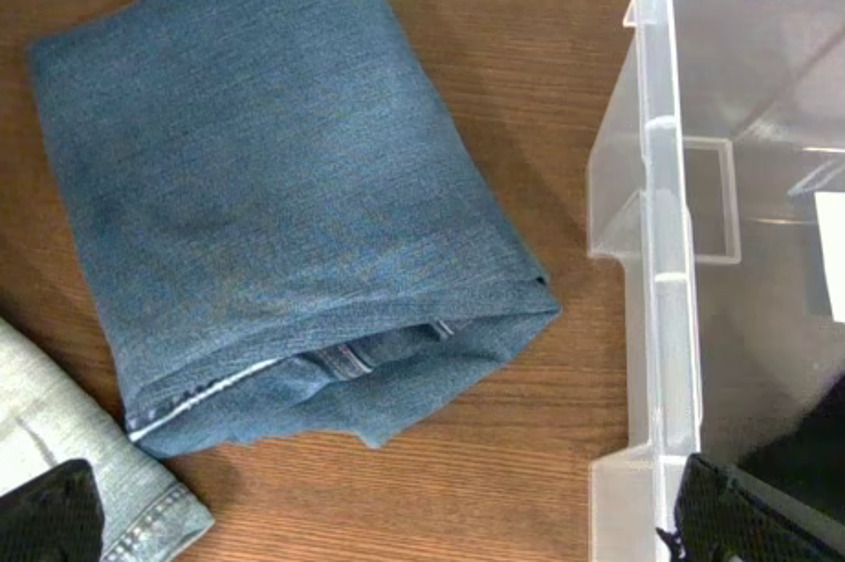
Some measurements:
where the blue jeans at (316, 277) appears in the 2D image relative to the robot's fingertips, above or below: above
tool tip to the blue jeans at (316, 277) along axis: 16 cm
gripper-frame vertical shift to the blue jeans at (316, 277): down 4 cm
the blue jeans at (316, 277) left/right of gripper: left
